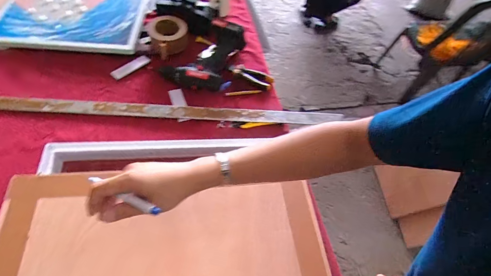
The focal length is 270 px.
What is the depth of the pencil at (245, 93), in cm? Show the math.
Edges: (224, 94), (261, 91)
True span across the line of sight: about 10.9 cm
Span in the image = sqrt((261 - 224)^2 + (94 - 91)^2) = 37 px
Depth = focal length * true span / span in the image = 270 * 10.9 / 37 = 79.5 cm
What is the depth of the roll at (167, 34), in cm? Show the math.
Edges: (164, 15), (164, 59)
True span across the line of sight: about 12.7 cm
Span in the image = 59 - 15 = 44 px
Depth = focal length * true span / span in the image = 270 * 12.7 / 44 = 77.9 cm
